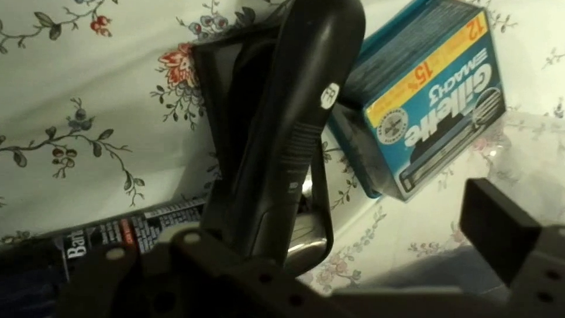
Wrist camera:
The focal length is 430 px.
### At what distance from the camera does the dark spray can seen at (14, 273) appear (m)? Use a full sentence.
Relative to the camera, the dark spray can seen at (14, 273) sits at a depth of 0.193 metres.

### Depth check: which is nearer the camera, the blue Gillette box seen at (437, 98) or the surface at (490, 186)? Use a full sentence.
The blue Gillette box seen at (437, 98) and the surface at (490, 186) differ in depth, and the closer of them is the surface at (490, 186).

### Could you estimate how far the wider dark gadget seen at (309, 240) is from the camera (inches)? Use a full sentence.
Seen from the camera, the wider dark gadget seen at (309, 240) lies at a depth of 10.4 inches.

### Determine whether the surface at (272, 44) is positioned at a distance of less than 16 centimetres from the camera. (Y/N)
N

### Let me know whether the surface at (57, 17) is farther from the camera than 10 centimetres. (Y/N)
Y

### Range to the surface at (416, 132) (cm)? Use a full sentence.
The camera sees the surface at (416, 132) at a depth of 24.0 centimetres.

